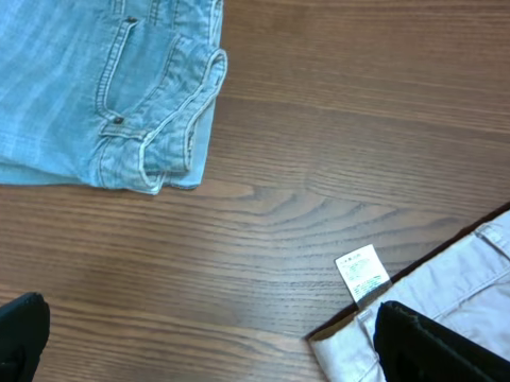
Question: Distance of the waistband located at (500, 248) from the gripper fingertips?
Answer: 30.4 cm

Question: how far in front of the tool tip is the white label, along the approach
Answer: 16.9 cm

Question: left or right of the jaws: the white label
Answer: right

